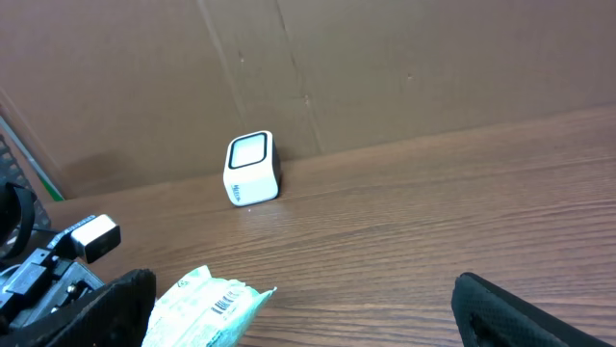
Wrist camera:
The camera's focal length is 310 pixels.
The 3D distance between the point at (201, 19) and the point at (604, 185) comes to 64.7 centimetres.
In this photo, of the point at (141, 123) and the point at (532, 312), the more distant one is the point at (141, 123).
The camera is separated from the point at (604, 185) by 34.5 centimetres.
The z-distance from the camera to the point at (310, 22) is 53.8 centimetres.
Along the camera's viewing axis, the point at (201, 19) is 57.5 centimetres out.
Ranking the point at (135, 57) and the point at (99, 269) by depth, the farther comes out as the point at (135, 57).
